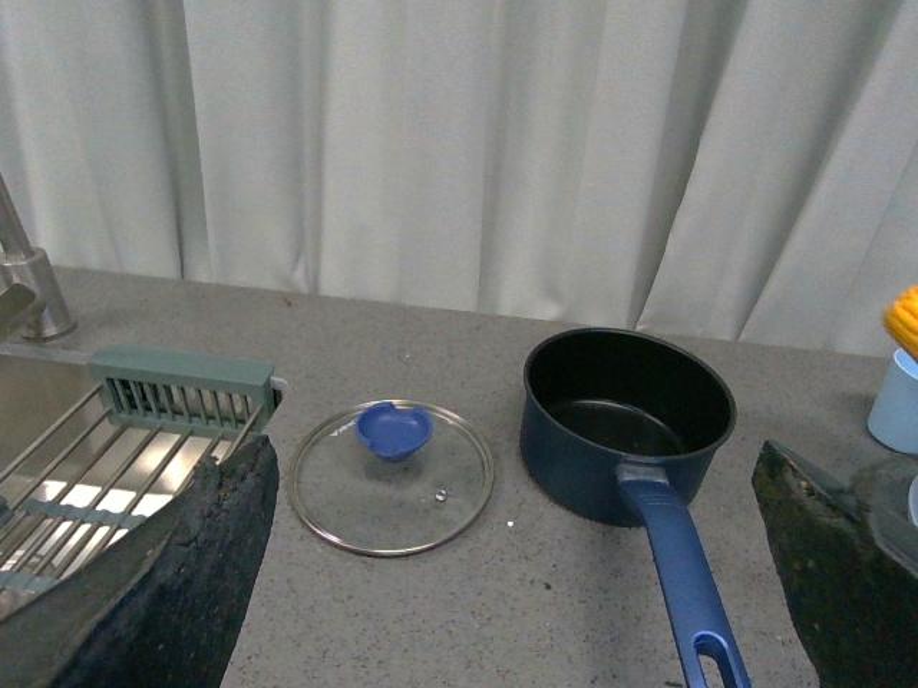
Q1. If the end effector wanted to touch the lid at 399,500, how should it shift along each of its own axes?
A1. left 5.7 cm, down 26.3 cm and forward 25.7 cm

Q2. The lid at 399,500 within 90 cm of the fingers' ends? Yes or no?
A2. yes

